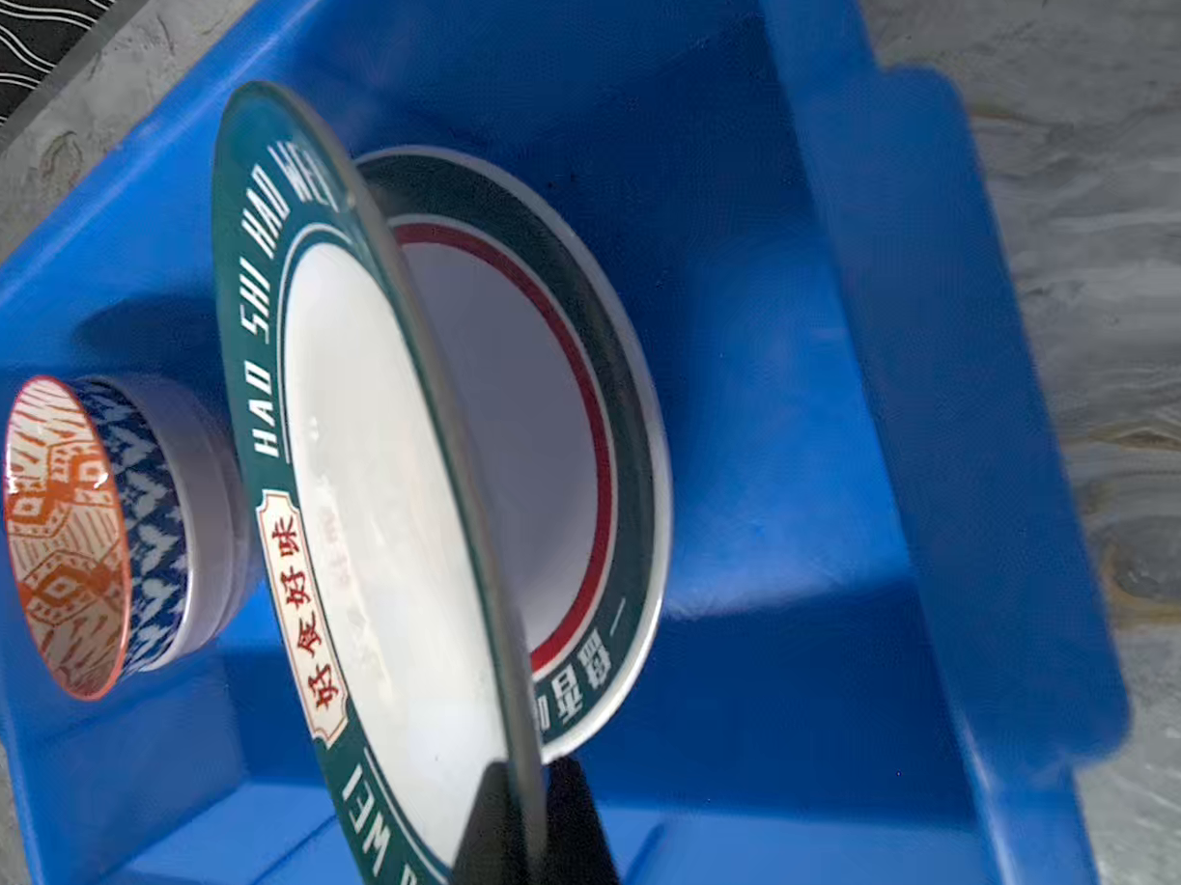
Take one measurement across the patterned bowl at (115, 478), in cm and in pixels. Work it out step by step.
True size: about 10.3 cm
Edge pixels: (98, 378), (153, 669)
Size in pixels = sqrt((153 - 98)^2 + (669 - 378)^2) = 296 px
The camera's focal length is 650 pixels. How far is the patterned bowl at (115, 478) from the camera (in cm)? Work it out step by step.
Distance = focal length * true size / size in pixels = 650 * 10.3 / 296 = 22.6 cm
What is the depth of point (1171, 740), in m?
0.151
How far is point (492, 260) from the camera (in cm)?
17.9
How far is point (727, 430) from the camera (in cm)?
19.5
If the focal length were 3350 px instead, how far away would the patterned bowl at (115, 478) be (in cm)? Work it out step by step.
Distance = focal length * true size / size in pixels = 3350 * 10.3 / 296 = 116.6 cm
